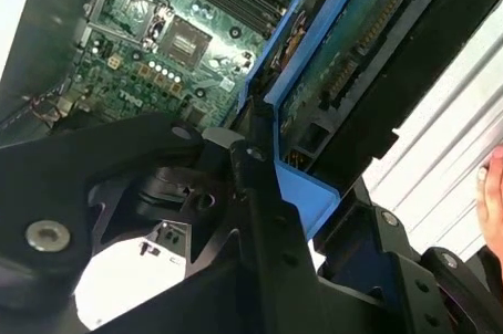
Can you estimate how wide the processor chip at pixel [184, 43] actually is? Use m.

0.041 m

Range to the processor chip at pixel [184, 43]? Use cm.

44.5 cm

